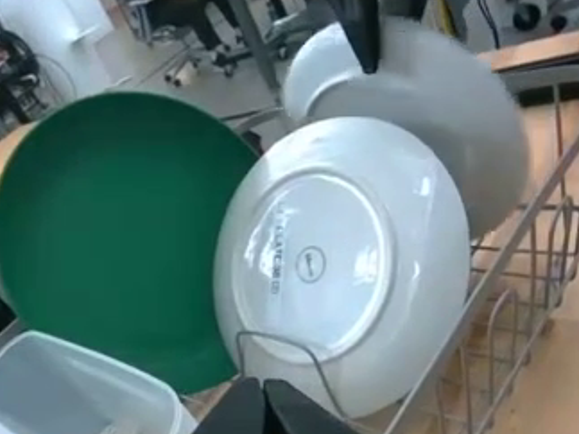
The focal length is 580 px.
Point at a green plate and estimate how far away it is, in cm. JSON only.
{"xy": [126, 169], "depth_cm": 49.4}
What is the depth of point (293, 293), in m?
0.404
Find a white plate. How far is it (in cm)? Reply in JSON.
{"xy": [432, 90], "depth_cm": 37.2}
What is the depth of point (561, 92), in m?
0.593
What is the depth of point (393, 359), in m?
0.349
